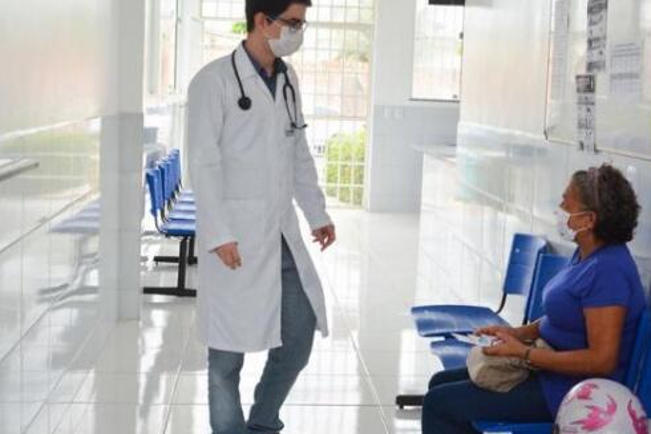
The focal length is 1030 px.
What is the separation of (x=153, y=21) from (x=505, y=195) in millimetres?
3856

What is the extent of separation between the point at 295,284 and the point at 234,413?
0.46 m

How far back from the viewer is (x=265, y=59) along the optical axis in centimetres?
334

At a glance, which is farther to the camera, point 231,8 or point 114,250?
point 231,8

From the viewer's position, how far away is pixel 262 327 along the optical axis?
326 centimetres

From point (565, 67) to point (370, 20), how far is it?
345 inches

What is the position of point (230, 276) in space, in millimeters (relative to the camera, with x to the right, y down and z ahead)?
(-302, 190, 3275)

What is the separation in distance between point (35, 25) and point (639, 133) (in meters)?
2.01

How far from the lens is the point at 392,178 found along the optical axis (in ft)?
39.2

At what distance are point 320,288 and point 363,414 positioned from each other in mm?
907

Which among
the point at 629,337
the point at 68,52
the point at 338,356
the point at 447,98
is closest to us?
the point at 629,337

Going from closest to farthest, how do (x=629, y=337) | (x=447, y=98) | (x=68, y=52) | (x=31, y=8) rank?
(x=629, y=337)
(x=31, y=8)
(x=68, y=52)
(x=447, y=98)

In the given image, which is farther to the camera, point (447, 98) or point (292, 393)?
point (447, 98)

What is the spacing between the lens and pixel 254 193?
3.26 metres

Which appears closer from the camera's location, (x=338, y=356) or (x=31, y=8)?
(x=31, y=8)

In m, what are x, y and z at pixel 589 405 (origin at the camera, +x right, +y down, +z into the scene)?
(0.58, 0.41, 2.26)

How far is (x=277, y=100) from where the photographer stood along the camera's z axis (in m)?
3.32

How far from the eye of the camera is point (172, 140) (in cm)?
987

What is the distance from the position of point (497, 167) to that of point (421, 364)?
108 cm

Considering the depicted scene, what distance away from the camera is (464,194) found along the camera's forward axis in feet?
17.4

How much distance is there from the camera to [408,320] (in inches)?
241

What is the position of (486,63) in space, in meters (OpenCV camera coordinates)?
(0.77, -0.73, 4.86)

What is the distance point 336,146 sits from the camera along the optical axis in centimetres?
1235
